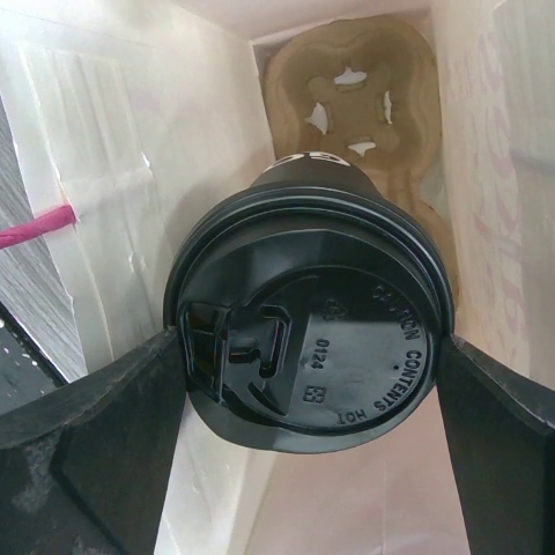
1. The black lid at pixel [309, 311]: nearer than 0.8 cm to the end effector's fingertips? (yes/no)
No
